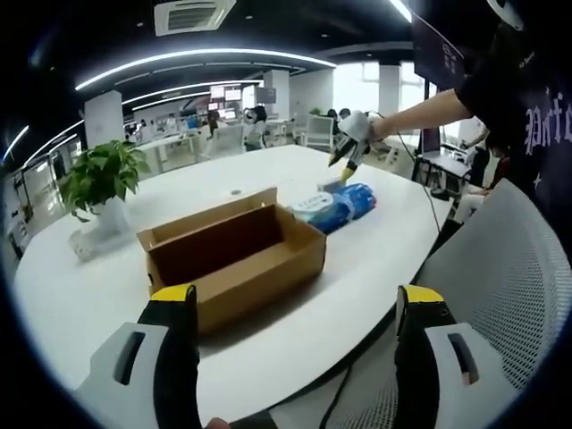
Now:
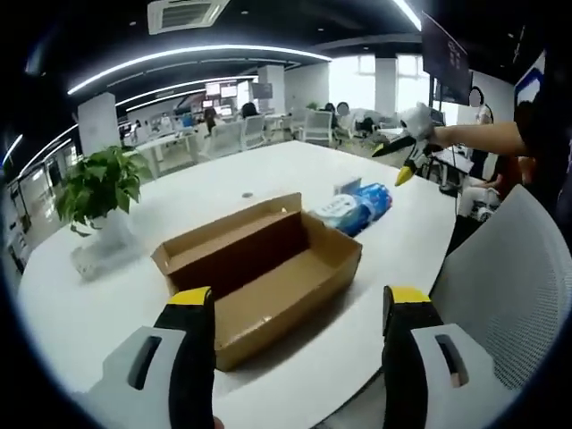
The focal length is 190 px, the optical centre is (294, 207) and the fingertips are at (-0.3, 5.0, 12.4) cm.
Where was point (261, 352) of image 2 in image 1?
[230, 325]
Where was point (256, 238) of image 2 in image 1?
[233, 226]
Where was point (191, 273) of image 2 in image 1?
[171, 251]
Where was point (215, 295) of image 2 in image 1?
[193, 276]
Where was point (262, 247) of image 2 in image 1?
[236, 235]
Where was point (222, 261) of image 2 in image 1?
[200, 244]
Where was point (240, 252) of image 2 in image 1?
[218, 238]
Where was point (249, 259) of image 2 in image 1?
[225, 245]
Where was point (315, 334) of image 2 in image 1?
[282, 315]
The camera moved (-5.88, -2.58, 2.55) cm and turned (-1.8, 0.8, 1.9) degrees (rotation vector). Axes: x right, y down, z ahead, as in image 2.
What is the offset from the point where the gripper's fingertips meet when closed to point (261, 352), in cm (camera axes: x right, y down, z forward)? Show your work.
Same point in image 1: (230, 325)
Lens distortion: too large to triangulate
Depth ≈ 21.1 cm
Right of the camera ≈ -4.7 cm
Down from the camera ≈ 21.0 cm
From the fingertips = (right, down, depth) - fingertips = (-4.7, 21.0, 21.1) - (-0.3, 5.0, 12.4) = (-4.4, 16.0, 8.7) cm
Between the fingers? no
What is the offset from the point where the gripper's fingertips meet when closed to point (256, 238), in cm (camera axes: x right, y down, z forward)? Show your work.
Same point in image 1: (233, 226)
Lens distortion: too large to triangulate
Depth ≈ 33.3 cm
Right of the camera = (x - centre x) · depth / focal length = (256 - 294) · 33.3 / 190 = -6.7 cm
Down from the camera = (y - centre y) · depth / focal length = (238 - 207) · 33.3 / 190 = 5.4 cm
From the fingertips = (right, down, depth) - fingertips = (-6.7, 5.4, 33.3) - (-0.3, 5.0, 12.4) = (-6.4, 0.4, 20.9) cm
Between the fingers? no
